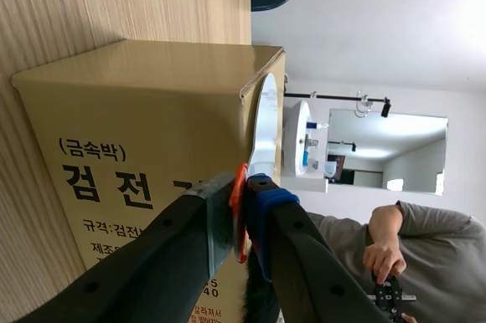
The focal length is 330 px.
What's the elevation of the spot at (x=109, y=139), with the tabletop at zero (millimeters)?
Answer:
~43 millimeters
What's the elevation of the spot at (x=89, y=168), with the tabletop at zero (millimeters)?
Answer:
~28 millimeters
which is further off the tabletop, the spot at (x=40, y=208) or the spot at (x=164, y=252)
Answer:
The spot at (x=164, y=252)
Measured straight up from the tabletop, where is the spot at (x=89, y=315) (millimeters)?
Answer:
~96 millimeters
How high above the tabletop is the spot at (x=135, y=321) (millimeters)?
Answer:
~99 millimeters
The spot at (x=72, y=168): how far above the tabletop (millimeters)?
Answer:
~19 millimeters
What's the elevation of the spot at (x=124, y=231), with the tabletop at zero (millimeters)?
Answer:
~38 millimeters
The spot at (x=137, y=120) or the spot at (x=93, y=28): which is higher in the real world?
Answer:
The spot at (x=137, y=120)
